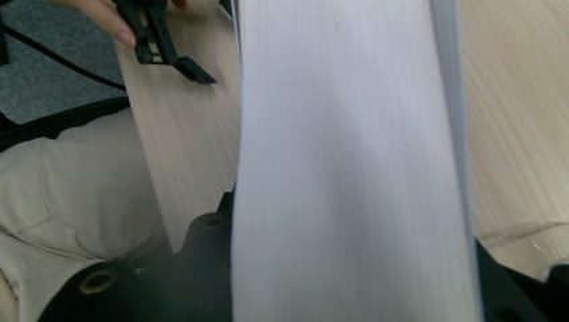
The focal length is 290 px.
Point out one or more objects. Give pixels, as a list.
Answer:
- white page block (349,167)

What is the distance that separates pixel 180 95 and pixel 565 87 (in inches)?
16.55

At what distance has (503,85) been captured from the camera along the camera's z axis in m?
0.318

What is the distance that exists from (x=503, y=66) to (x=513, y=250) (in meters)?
0.198

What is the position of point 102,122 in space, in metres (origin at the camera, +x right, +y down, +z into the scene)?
(-0.230, -0.048, 0.368)

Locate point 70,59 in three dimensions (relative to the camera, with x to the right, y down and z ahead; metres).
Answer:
(-0.744, -0.351, 1.008)

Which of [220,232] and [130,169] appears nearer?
[220,232]

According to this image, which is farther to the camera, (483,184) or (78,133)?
(78,133)

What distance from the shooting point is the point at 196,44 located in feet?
1.066

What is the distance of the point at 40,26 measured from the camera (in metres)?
1.031

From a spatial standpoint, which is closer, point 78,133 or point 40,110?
point 78,133

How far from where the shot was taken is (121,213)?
1.174 ft

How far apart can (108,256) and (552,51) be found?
0.586 m

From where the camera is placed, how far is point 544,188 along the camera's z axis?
29.7cm

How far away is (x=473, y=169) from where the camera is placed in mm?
297

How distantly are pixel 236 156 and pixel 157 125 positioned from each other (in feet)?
0.296

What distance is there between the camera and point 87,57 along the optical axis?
101.2cm

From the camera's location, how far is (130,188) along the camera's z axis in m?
0.354
